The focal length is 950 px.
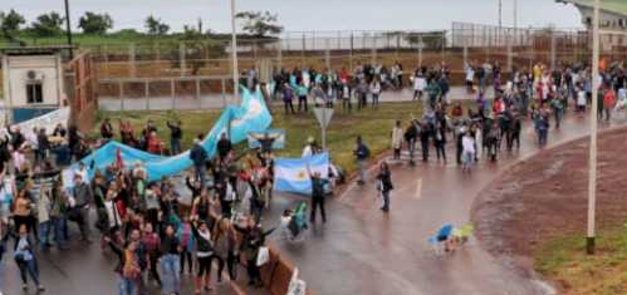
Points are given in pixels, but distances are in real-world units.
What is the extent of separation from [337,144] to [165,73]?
66.6 feet

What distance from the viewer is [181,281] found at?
17.6 meters

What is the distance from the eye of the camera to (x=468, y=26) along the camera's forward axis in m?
55.6

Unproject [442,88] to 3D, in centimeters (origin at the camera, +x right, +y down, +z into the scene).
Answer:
(551, -251, 4017)

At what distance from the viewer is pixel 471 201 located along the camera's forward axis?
938 inches

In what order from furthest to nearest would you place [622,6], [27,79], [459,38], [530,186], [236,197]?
1. [622,6]
2. [459,38]
3. [27,79]
4. [530,186]
5. [236,197]

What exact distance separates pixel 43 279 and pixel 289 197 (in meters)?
7.98

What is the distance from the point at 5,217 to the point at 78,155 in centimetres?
746

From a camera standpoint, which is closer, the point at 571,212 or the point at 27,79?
the point at 571,212

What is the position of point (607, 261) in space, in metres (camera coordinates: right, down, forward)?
(5.67, 2.21, 18.02)

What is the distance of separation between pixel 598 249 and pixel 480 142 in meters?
11.5

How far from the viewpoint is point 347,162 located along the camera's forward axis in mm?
28339

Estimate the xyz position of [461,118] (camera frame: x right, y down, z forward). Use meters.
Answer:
(5.22, -1.02, 33.20)

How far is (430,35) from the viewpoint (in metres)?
55.7

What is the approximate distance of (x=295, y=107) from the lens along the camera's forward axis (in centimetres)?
4133

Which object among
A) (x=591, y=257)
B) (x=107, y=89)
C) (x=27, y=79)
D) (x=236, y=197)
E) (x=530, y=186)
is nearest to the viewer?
(x=591, y=257)

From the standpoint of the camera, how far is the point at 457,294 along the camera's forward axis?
16.5 metres

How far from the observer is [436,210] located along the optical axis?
75.2 ft

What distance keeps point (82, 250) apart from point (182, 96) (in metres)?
27.0

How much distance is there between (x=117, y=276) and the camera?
1802cm

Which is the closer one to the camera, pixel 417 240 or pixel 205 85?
pixel 417 240

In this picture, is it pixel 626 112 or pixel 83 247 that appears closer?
pixel 83 247

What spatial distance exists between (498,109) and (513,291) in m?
16.6
